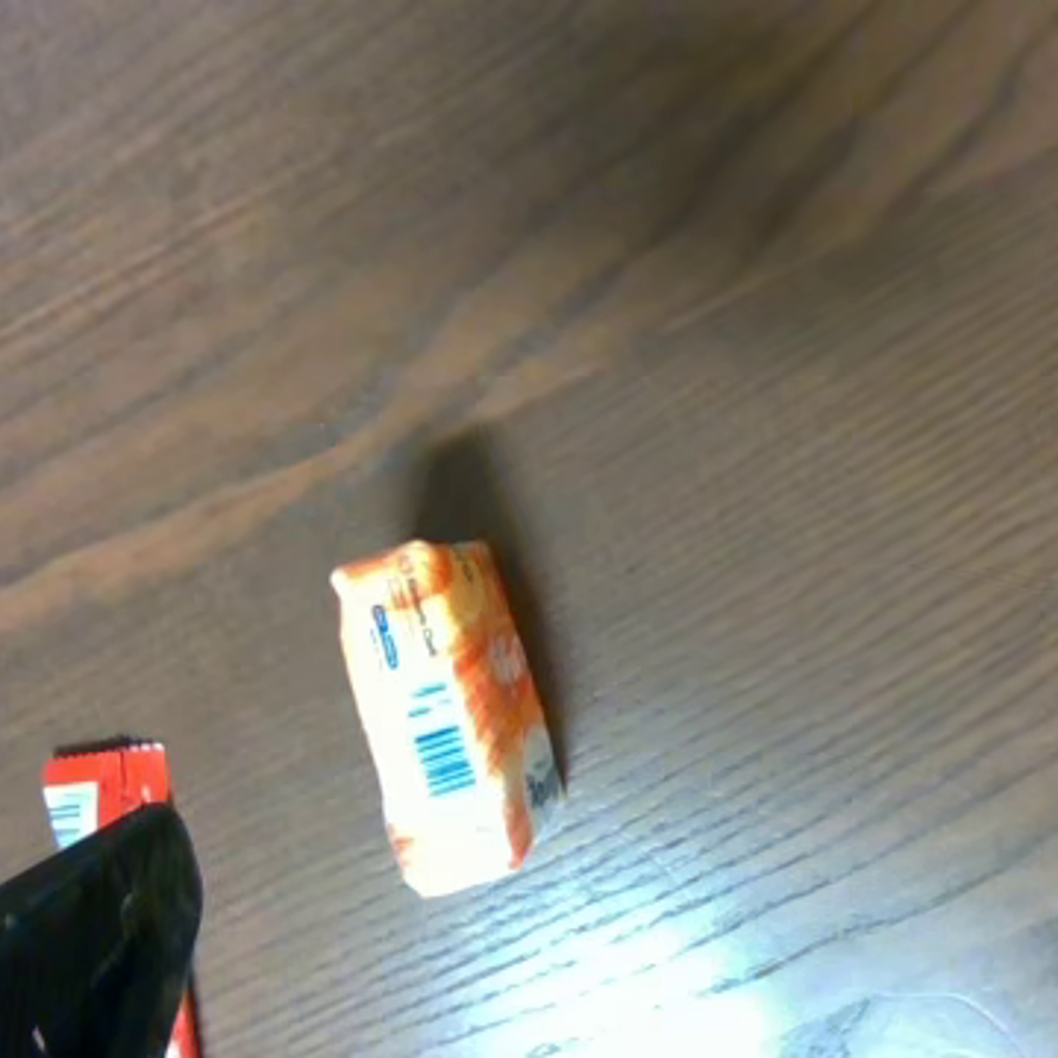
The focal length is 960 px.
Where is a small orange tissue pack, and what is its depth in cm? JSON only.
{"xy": [451, 715], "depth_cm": 20.5}
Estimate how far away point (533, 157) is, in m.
0.260
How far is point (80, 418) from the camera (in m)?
0.269
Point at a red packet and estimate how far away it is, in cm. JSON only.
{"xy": [107, 780], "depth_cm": 26.6}
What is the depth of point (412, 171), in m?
0.263
